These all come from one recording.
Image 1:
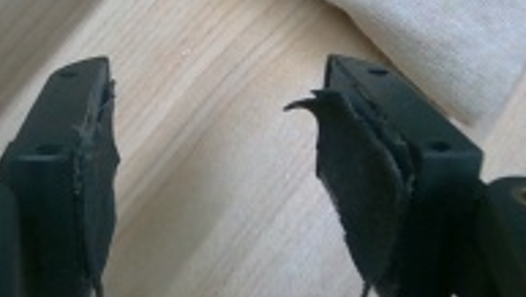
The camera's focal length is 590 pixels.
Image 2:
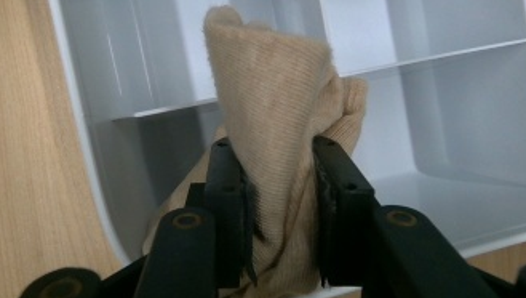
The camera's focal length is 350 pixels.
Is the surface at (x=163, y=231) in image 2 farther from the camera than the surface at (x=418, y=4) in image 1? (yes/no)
no
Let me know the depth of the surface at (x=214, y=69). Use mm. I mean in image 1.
approx. 145 millimetres
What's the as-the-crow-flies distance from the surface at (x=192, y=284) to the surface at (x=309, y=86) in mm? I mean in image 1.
approx. 57 millimetres
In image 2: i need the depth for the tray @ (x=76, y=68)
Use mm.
approx. 85 millimetres
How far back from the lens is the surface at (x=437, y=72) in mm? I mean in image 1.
approx. 151 millimetres
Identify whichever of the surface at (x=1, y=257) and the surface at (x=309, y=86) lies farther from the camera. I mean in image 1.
the surface at (x=309, y=86)
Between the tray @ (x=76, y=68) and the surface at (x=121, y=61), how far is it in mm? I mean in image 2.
approx. 50 millimetres
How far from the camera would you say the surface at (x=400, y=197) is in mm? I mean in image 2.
approx. 169 millimetres
